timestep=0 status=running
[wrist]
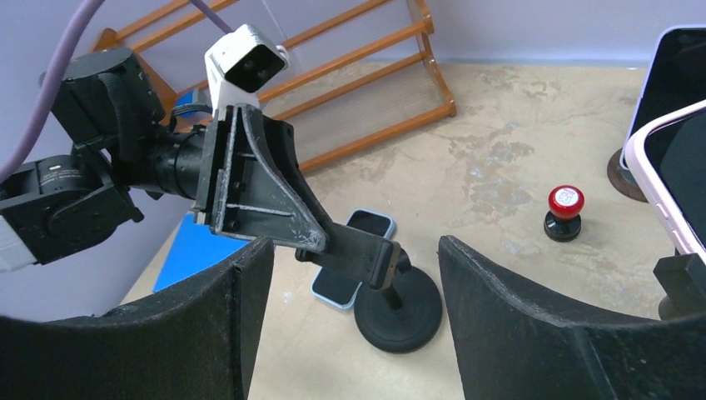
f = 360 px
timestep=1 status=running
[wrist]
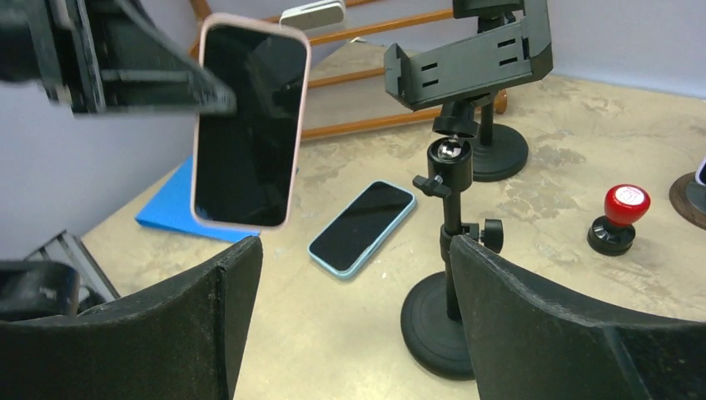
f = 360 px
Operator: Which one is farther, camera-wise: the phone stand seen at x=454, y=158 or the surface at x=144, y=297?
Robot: the phone stand seen at x=454, y=158
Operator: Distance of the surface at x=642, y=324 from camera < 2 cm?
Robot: no
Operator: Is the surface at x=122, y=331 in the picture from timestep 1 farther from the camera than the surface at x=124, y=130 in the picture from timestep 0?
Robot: no
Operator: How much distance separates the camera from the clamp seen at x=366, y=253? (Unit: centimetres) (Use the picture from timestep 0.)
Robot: 26.5 cm
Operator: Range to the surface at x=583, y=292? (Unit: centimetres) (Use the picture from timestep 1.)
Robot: 36.3 cm
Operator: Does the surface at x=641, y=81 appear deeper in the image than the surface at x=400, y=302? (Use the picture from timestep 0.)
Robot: yes
